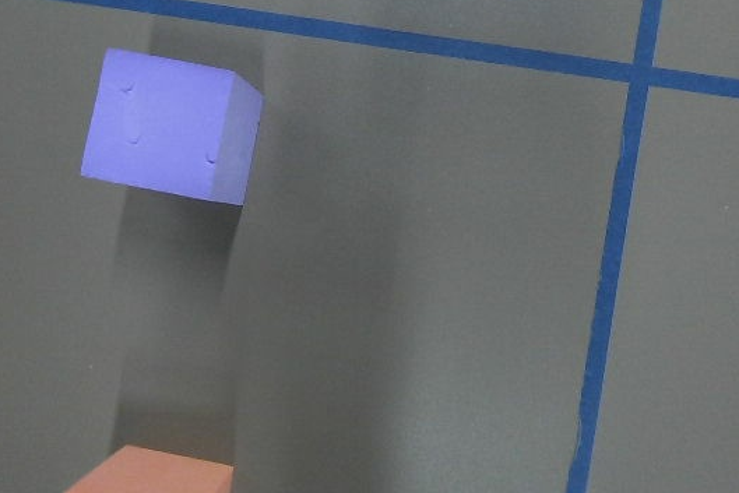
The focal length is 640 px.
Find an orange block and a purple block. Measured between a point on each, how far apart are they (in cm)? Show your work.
Orange block: pixel (145, 492), depth ≈ 29.9 cm
Purple block: pixel (173, 122), depth ≈ 29.0 cm
Difference across the image ≈ 17.2 cm
Depth difference = 29.9 - 29.0 = 0.9 cm
Distance = sqrt(difference across the image^2 + depth difference^2) = sqrt(17.2^2 + 0.9^2) = 17.2 cm
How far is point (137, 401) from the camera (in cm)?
34.7
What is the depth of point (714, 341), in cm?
33.1
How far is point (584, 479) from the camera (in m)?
0.33
